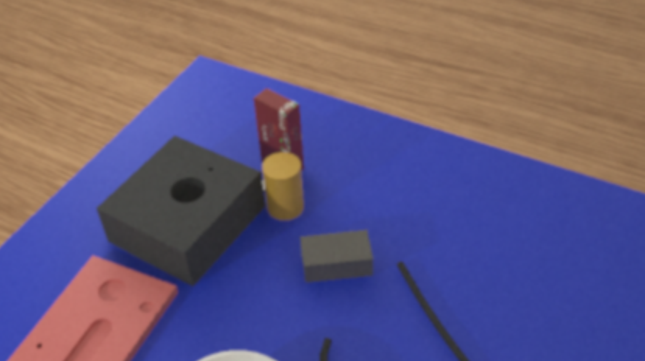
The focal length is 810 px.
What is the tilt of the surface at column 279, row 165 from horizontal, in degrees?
0

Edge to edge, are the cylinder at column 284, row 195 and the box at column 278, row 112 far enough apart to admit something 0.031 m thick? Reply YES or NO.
NO

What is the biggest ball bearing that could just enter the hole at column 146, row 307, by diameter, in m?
0.013

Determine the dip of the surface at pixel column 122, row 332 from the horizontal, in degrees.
0

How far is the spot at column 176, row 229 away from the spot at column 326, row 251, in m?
0.135

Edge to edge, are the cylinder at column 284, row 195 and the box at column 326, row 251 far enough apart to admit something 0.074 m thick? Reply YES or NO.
NO

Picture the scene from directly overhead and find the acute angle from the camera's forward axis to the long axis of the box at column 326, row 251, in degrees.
86

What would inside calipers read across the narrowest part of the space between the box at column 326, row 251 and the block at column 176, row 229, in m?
0.064

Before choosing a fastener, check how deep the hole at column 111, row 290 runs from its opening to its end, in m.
0.004

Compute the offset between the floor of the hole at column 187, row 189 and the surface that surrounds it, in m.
0.023

